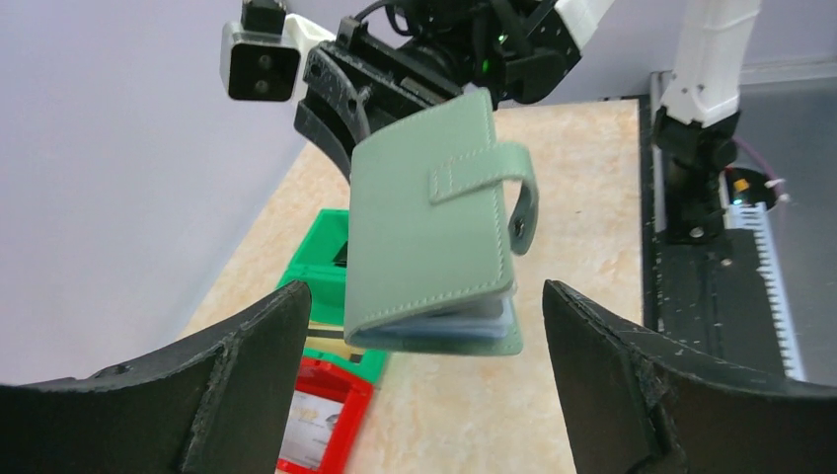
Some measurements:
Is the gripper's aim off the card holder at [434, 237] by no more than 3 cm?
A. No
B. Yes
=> B. Yes
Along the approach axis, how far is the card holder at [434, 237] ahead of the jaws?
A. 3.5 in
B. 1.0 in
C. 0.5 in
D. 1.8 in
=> C. 0.5 in
